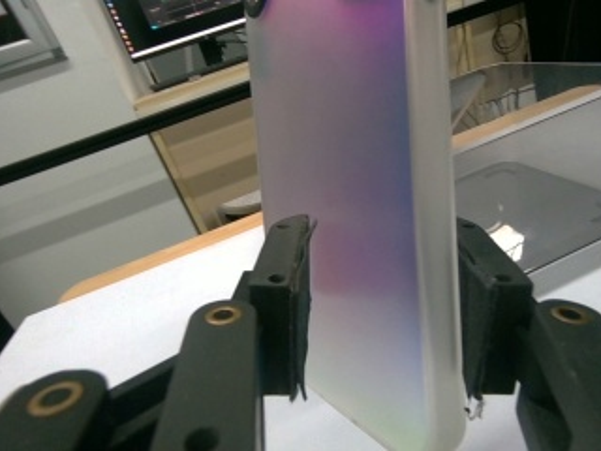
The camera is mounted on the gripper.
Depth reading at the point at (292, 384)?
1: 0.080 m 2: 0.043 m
1
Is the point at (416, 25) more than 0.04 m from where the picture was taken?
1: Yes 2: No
1
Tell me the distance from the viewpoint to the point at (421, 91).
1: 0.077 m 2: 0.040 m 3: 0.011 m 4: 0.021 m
1
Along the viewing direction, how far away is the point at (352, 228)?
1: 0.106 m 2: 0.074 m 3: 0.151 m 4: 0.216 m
1
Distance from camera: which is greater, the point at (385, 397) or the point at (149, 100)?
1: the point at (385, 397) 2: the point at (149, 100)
2
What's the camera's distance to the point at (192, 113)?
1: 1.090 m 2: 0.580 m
1
